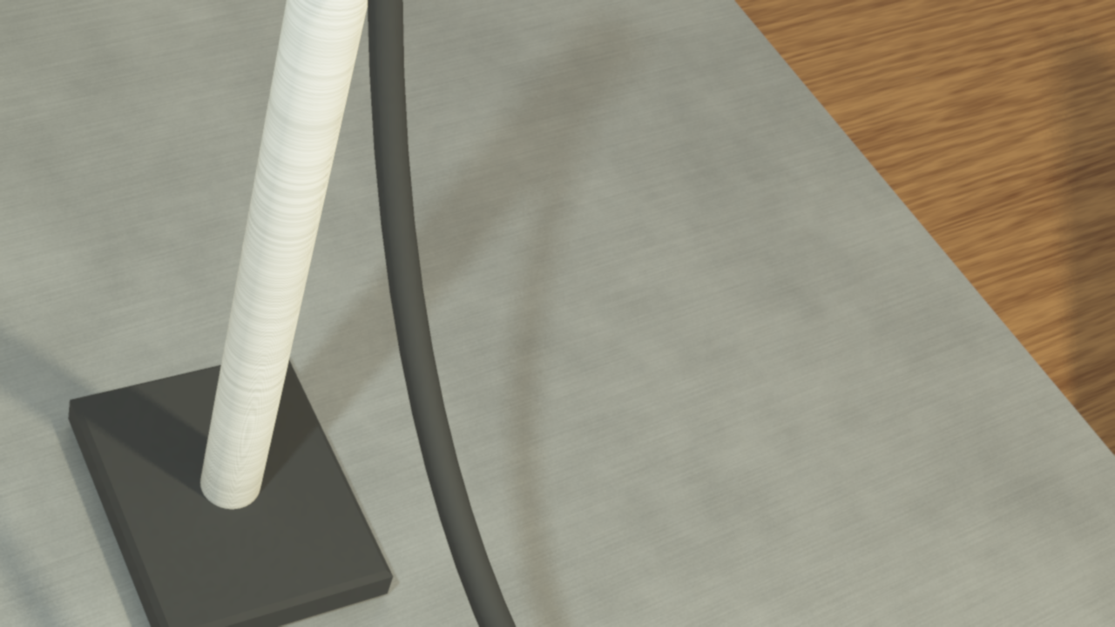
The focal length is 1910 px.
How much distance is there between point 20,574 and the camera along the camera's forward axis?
0.61 metres

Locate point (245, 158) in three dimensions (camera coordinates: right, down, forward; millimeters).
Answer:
(-122, -61, 748)

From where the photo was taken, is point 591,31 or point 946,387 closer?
point 946,387

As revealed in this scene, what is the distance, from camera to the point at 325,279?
0.72m

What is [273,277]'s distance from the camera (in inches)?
21.19

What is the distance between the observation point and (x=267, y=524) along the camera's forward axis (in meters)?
0.63

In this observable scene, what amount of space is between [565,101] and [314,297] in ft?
0.53

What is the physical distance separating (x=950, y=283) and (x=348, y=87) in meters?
0.38

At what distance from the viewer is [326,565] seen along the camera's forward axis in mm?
622

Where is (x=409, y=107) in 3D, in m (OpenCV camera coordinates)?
(-0.061, -0.085, 0.787)

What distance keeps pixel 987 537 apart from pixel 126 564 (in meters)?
0.32

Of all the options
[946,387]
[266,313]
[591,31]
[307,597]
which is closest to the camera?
[266,313]

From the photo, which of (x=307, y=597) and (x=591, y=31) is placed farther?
(x=591, y=31)

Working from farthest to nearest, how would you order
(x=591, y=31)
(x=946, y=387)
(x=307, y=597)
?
(x=591, y=31) → (x=946, y=387) → (x=307, y=597)

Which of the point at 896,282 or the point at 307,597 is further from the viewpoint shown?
the point at 896,282

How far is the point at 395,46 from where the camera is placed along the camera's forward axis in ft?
1.46

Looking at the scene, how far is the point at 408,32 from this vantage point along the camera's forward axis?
0.82 metres

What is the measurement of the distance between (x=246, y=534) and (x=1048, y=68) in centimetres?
201.2

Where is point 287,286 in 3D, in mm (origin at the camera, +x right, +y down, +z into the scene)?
(-77, -8, 543)

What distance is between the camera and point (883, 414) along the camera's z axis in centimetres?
74.4

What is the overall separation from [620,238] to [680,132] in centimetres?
7.3

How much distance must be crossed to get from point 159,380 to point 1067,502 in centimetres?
34.8

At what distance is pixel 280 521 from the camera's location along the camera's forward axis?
2.063 ft
